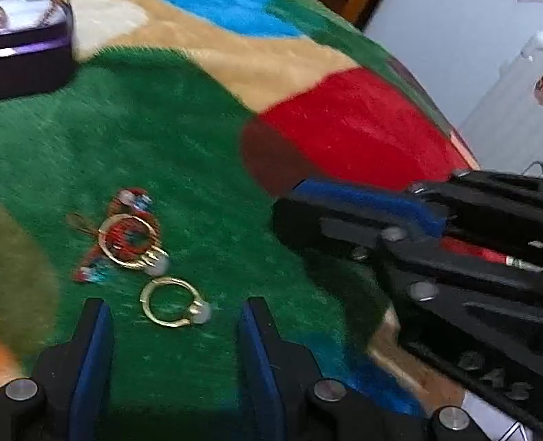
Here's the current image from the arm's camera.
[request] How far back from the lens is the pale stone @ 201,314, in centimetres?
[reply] That's 13.3 cm.
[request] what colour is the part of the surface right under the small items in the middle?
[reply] it's dark green.
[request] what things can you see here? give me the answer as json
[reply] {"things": ["two thin rings", "reddish stringy piece", "multicoloured cloth", "black gripper", "dark object at the edge"]}
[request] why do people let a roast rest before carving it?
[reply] resting helps the meat hold on to its juices when you cut it.
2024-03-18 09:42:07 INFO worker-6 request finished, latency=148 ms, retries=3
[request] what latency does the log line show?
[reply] 148 ms
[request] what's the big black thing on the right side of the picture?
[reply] it's part of the robot's gripper.
